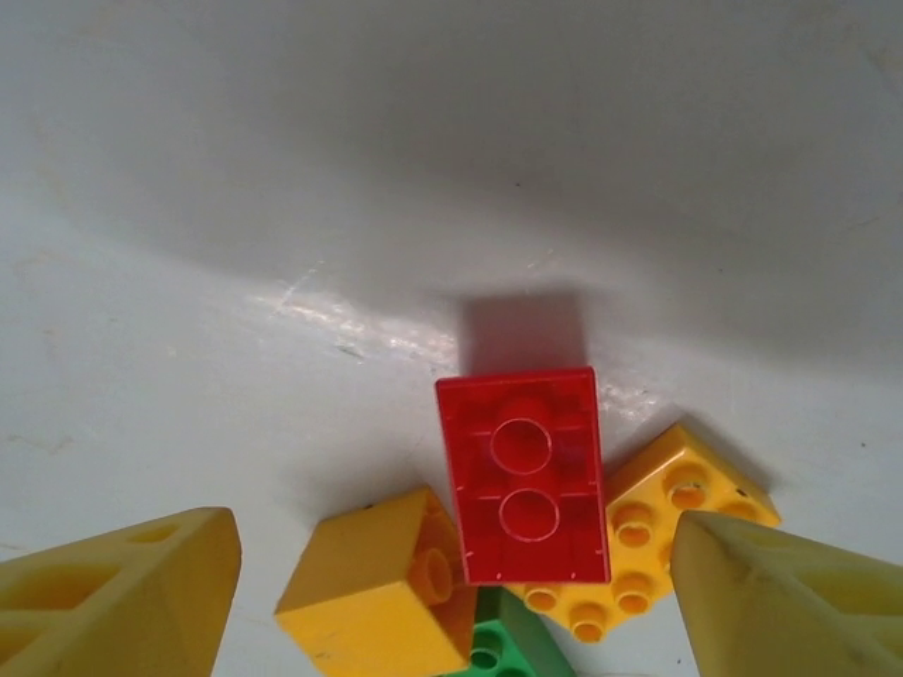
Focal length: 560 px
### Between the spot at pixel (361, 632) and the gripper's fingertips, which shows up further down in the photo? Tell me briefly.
The spot at pixel (361, 632) is further down in the photo.

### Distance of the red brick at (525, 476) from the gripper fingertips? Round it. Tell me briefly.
1in away.

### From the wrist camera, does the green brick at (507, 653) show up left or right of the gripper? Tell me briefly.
Right, as far as I can tell.

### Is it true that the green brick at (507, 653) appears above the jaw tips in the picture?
No.

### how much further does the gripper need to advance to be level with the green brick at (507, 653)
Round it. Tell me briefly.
Roughly 1in ahead of the tips.

